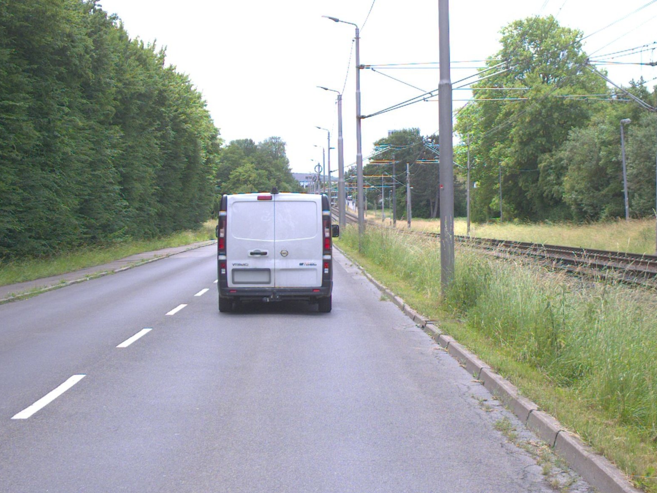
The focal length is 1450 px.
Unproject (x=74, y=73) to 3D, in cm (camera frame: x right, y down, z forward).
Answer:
(-1013, -683, 5752)

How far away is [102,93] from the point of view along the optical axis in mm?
66201

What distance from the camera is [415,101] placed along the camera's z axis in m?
55.6

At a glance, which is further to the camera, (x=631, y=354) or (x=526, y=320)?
(x=526, y=320)

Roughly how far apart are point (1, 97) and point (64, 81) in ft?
25.4

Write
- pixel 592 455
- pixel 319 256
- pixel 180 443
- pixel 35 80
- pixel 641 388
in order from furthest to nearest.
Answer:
pixel 35 80 > pixel 319 256 > pixel 641 388 > pixel 180 443 > pixel 592 455

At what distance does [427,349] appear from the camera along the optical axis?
16.5 meters

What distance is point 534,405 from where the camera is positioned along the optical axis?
438 inches

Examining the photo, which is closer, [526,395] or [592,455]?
[592,455]

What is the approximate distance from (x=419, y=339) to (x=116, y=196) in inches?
2154

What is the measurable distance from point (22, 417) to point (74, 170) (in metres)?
42.0

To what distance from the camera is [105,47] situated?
205ft

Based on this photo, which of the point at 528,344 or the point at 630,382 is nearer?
the point at 630,382

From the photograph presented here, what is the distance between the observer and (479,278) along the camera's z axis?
21018 millimetres

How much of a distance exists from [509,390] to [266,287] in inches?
396

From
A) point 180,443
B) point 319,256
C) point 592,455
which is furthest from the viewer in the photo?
point 319,256

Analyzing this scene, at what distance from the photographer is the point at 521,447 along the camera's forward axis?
9.73 meters

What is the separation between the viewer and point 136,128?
73.5 metres

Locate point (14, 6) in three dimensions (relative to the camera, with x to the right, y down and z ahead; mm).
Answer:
(-8851, -6706, 40700)

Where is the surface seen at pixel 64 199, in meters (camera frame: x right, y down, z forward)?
(-9.70, -1.73, 53.05)

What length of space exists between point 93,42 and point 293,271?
3545 cm

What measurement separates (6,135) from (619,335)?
32.1 meters

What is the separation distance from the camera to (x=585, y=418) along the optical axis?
10.1 meters
